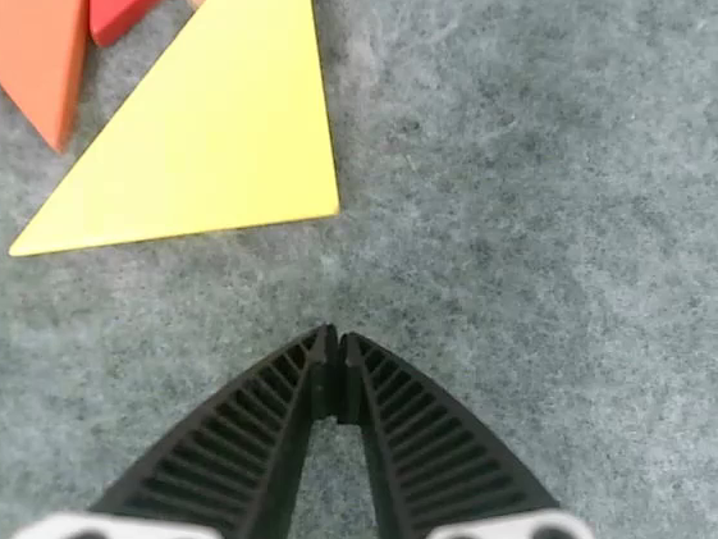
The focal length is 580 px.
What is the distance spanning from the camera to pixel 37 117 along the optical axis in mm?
129

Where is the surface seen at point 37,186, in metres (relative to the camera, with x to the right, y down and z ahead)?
(-0.073, -0.019, 0.134)

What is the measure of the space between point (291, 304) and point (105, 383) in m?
0.045

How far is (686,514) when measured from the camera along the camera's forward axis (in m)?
0.149

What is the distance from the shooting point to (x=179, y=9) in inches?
5.52

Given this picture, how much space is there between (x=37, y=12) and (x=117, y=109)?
0.026 m

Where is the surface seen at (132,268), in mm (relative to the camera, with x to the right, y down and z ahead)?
(-52, 0, 135)

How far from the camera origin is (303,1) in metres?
0.139

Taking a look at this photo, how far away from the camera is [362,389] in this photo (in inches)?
4.46

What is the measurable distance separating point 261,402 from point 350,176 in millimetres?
61

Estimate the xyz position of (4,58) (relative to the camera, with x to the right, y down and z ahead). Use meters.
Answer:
(-0.078, -0.047, 0.129)

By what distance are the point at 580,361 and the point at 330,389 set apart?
67 millimetres

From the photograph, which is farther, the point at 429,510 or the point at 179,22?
the point at 179,22

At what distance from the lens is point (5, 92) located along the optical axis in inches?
5.30

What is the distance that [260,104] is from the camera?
0.449 ft

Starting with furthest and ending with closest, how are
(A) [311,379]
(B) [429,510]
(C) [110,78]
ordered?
(C) [110,78], (A) [311,379], (B) [429,510]

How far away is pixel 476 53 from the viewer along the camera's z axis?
0.147 meters

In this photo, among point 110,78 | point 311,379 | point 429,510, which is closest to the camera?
point 429,510

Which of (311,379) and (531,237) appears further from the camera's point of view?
(531,237)

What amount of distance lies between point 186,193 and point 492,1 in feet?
0.303

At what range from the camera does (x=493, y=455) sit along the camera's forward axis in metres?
0.090

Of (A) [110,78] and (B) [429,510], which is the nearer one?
(B) [429,510]

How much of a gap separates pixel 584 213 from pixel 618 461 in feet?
0.211
